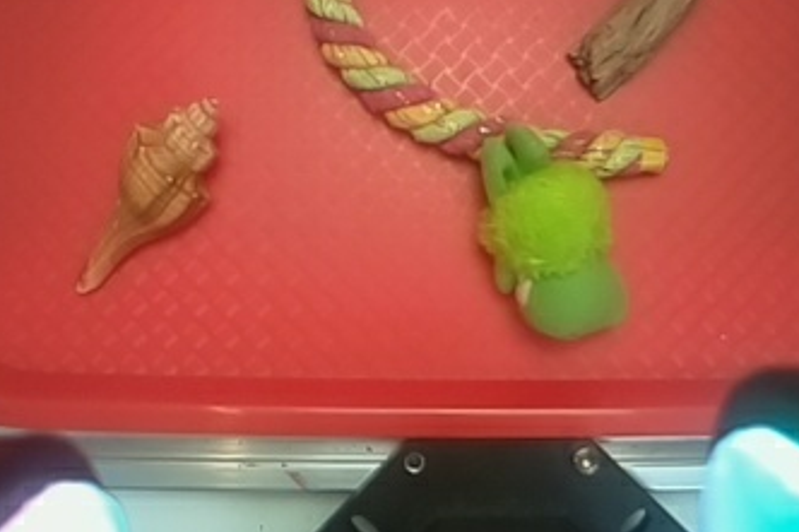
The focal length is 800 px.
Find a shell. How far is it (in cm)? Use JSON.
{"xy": [160, 184], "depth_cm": 26.6}
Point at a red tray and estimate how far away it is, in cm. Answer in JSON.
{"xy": [13, 343], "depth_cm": 28.2}
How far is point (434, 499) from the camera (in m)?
0.262
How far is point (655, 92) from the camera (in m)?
0.301
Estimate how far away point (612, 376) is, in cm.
28.8
